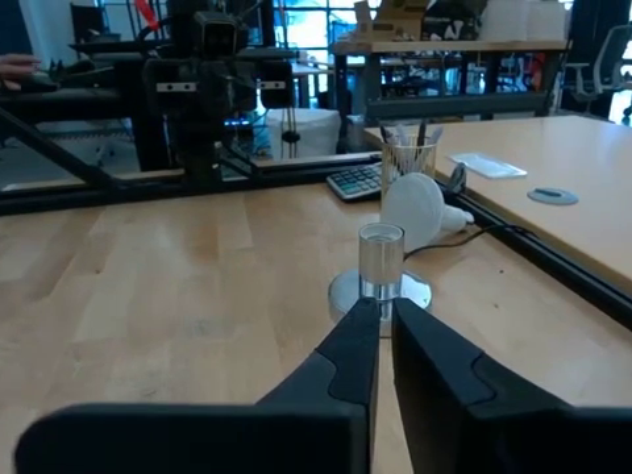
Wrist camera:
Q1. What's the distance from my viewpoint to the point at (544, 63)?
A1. 251.7 cm

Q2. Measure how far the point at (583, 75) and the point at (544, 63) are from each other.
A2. 245.0 cm

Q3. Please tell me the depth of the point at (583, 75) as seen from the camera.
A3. 436.7 cm

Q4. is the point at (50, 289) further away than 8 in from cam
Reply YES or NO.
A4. YES

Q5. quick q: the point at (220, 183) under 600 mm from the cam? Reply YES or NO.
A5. NO

